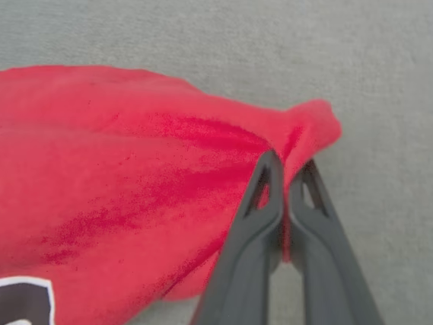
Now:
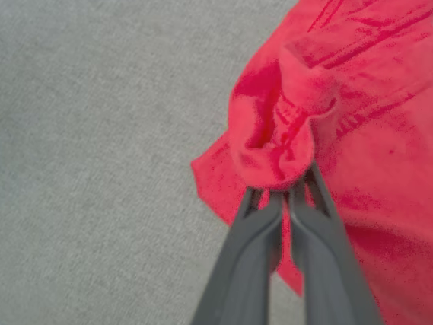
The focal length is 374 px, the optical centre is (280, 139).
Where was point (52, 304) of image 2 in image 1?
out of view
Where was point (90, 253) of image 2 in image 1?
out of view
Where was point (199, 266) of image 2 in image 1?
out of view
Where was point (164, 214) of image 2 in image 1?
out of view
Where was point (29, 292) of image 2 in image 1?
out of view
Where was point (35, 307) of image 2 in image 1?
out of view
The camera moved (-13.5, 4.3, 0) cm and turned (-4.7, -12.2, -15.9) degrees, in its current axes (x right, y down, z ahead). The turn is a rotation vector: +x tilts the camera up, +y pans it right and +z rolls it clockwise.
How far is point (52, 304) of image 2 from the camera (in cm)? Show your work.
In image 1: out of view, so can't triangulate
Estimated depth ≈ 23.6 cm
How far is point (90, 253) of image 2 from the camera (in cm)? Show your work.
In image 1: out of view, so can't triangulate
Estimated depth ≈ 24.6 cm
